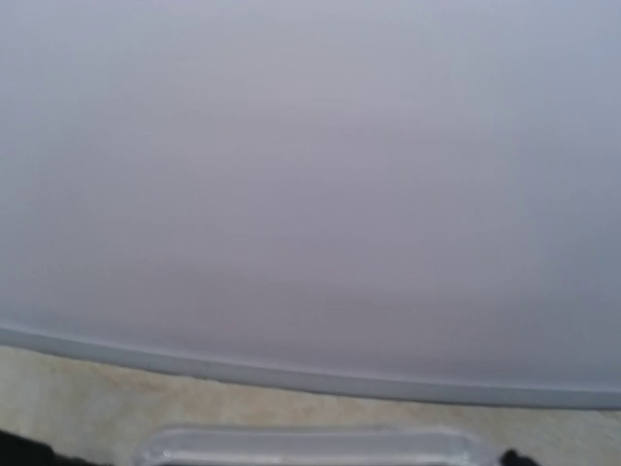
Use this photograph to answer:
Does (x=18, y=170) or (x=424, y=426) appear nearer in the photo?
(x=18, y=170)

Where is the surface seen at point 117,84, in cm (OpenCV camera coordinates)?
(-13.3, -10.5, 33.1)

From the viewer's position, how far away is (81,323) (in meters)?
0.47

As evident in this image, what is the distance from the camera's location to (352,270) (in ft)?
1.32

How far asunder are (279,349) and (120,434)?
16.3 cm

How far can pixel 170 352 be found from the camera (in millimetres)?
480

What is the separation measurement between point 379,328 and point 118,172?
25.9 centimetres

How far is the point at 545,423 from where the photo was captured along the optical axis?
1.345ft

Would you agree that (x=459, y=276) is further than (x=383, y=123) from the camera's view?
Yes

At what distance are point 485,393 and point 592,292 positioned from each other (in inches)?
5.64

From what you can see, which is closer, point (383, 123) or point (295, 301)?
point (383, 123)

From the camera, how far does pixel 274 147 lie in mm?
348

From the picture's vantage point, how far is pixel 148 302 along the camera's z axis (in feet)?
1.46

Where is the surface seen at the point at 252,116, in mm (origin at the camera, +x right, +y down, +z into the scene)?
(-36, -80, 336)

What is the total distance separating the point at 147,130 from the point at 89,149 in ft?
0.17

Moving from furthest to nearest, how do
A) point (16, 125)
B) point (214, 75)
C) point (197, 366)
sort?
point (197, 366) > point (16, 125) > point (214, 75)

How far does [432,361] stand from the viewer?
0.45 meters

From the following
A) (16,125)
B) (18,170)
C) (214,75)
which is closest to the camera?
(214,75)

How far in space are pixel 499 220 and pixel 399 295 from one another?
10.5 centimetres

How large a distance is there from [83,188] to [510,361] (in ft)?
1.36

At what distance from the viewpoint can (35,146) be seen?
36.4 centimetres

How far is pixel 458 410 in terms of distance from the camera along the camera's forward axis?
0.42 m

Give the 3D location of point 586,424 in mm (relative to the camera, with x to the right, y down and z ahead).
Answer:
(262, 178, 408)
